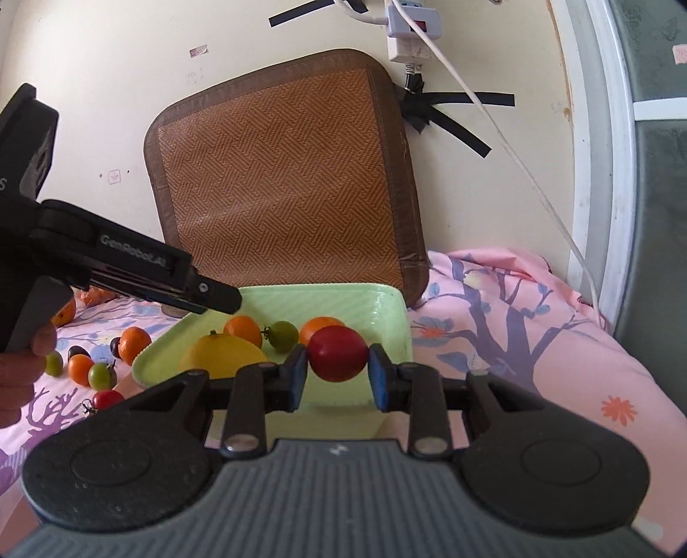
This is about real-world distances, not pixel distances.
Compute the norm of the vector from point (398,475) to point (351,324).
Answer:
240 millimeters
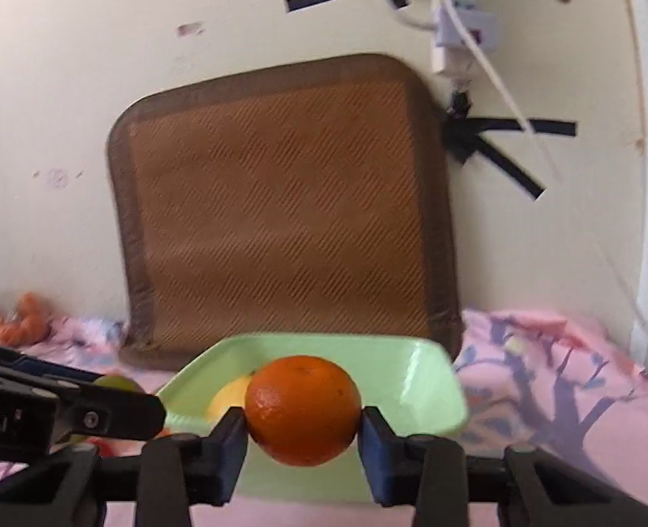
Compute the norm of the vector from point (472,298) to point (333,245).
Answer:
170 millimeters
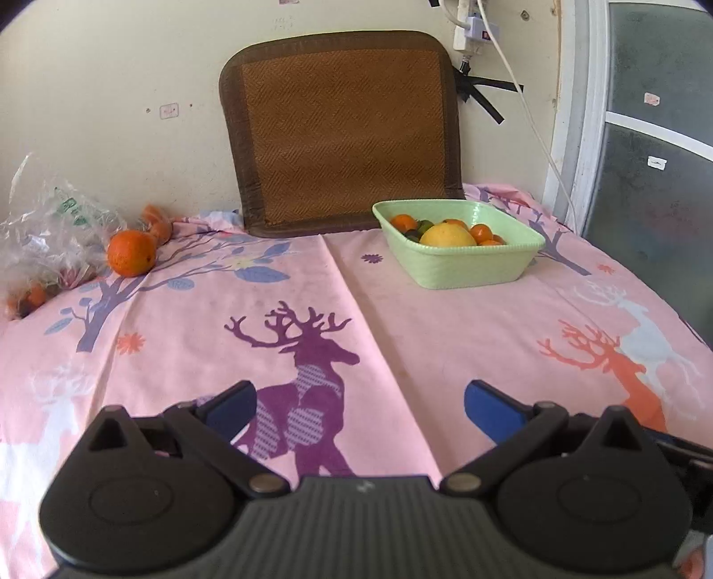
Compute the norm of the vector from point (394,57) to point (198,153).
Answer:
358 millimeters
